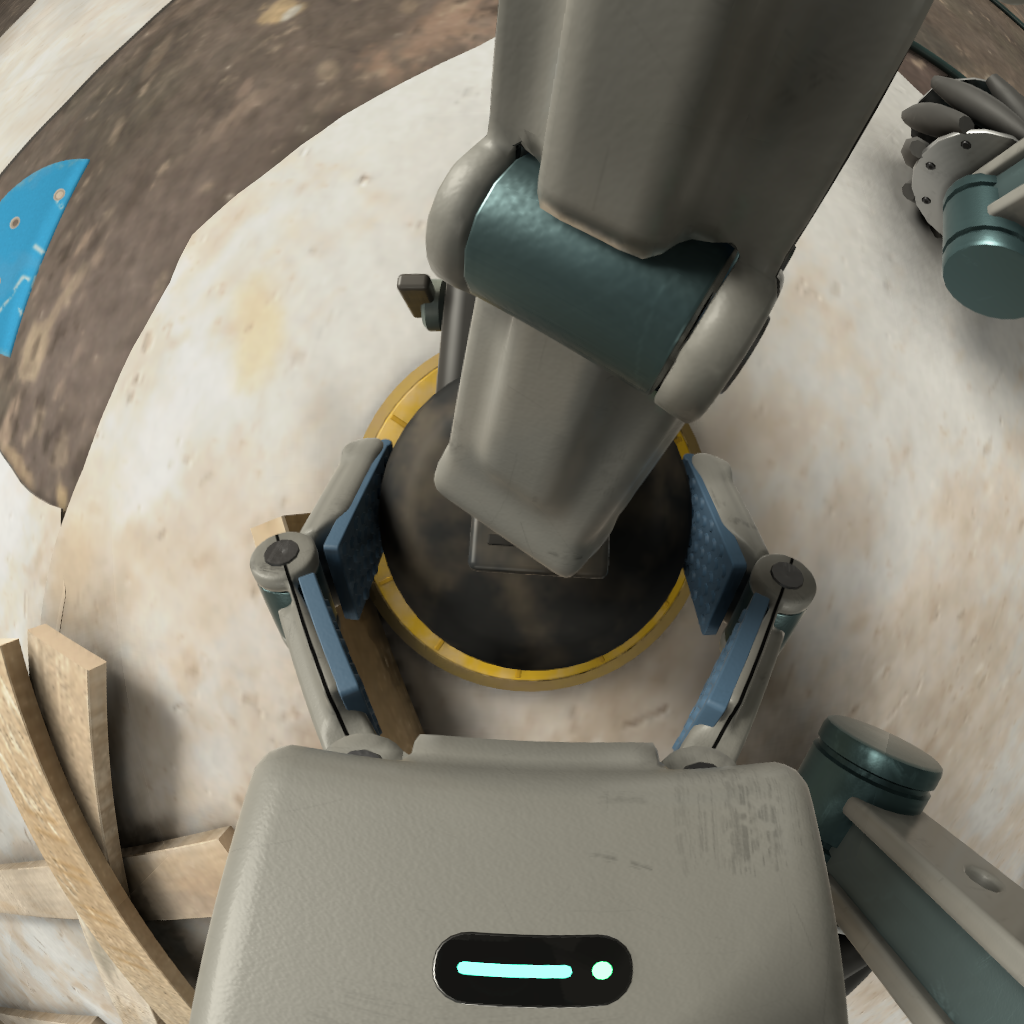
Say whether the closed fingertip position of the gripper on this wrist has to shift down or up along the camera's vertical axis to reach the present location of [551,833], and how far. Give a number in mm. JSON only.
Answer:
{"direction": "down", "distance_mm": 39}

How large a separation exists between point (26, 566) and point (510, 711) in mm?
304

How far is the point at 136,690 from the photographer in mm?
211

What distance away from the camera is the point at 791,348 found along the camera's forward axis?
0.666 ft

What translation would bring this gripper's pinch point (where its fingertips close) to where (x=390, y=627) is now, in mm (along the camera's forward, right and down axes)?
(72, -58, 53)

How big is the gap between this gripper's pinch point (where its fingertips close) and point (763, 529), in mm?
125

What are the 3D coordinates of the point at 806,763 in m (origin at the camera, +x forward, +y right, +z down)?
(0.162, 0.117, 0.100)

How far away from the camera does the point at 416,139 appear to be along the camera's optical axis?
204 mm

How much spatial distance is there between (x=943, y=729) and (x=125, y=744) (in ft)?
1.563

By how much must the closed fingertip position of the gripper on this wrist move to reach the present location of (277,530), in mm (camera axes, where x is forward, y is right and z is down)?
(20, -84, 11)

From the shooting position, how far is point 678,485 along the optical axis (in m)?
0.119

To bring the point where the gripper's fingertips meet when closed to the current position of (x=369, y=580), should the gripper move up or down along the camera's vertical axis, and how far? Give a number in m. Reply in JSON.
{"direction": "down", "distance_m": 0.021}

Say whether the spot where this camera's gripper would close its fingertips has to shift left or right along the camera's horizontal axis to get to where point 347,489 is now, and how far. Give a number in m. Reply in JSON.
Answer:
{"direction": "left", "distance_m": 0.045}

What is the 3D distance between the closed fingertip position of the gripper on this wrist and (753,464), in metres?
0.121

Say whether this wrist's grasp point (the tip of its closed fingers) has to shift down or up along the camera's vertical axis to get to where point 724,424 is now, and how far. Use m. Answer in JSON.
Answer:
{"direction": "up", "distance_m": 0.033}

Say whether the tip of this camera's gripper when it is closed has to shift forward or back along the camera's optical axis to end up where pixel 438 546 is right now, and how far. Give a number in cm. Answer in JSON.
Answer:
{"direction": "back", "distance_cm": 2.0}

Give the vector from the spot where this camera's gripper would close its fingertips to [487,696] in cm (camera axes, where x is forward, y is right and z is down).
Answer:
(7.2, -1.7, 8.3)

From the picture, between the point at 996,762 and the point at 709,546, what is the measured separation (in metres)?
0.342

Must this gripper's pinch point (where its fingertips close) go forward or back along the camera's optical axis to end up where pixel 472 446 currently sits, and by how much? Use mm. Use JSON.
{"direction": "back", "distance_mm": 73}

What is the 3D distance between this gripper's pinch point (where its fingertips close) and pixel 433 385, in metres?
0.076
